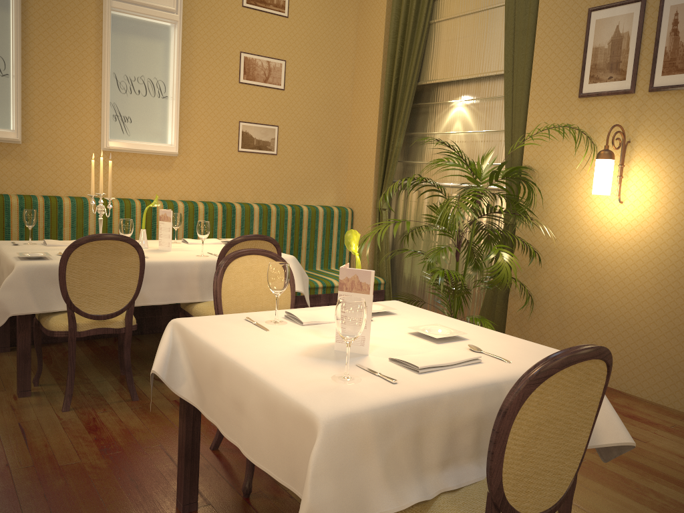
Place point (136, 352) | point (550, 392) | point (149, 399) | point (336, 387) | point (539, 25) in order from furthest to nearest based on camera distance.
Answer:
1. point (539, 25)
2. point (136, 352)
3. point (149, 399)
4. point (336, 387)
5. point (550, 392)

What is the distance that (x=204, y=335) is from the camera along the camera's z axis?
6.55 feet

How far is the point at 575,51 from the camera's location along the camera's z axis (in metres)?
4.30

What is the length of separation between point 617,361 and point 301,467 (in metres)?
3.29

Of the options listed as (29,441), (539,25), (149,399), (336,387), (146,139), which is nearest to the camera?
(336,387)

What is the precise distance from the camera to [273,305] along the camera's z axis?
2.86 metres

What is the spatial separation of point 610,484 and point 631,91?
257 centimetres

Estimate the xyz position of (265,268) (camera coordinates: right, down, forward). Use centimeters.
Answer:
(-37, 6, 286)

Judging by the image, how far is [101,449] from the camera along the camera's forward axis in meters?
2.74

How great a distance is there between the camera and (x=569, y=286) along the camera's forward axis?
437 cm

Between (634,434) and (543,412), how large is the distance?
2.33m

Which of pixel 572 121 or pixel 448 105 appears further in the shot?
pixel 448 105

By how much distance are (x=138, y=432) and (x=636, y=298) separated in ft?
10.5

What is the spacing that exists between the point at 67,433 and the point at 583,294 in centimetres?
343

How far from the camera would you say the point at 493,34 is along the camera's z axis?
506 centimetres

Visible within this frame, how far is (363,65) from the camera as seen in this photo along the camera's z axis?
6.32 m

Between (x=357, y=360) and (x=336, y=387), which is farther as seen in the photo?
(x=357, y=360)

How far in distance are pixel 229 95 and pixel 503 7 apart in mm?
2587

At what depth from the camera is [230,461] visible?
2703mm

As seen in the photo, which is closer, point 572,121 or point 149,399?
point 149,399

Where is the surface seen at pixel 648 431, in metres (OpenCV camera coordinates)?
(1.76, 1.00, 3.39)

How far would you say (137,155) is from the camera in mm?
5251

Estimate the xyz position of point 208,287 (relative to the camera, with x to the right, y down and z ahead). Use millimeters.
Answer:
(-851, 197, 3765)
